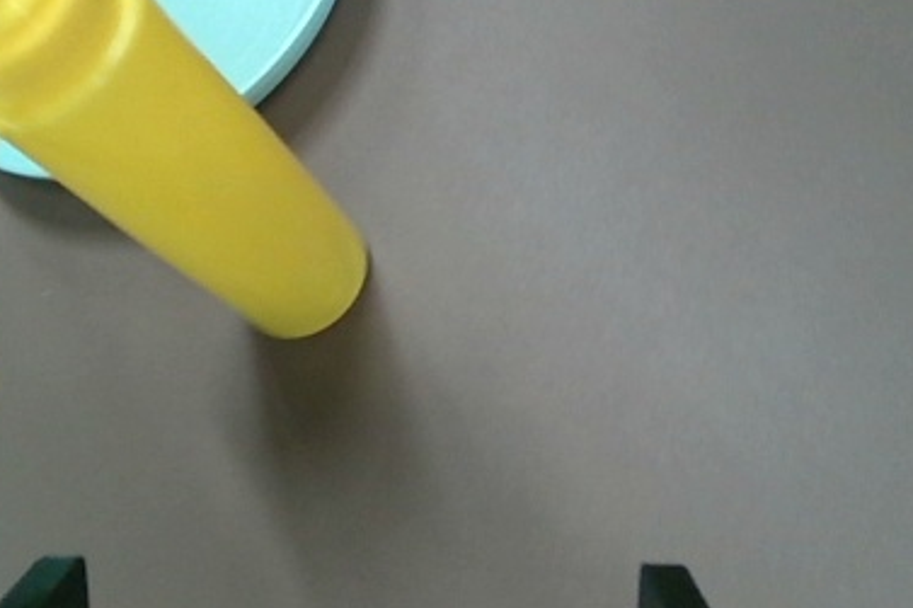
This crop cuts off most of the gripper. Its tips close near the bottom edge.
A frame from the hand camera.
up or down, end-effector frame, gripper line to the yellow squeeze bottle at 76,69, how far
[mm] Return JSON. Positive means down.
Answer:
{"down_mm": -92}
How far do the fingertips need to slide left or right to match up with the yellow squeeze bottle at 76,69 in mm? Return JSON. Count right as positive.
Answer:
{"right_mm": -63}
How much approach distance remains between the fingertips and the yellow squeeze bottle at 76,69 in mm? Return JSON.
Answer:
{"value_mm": 41}
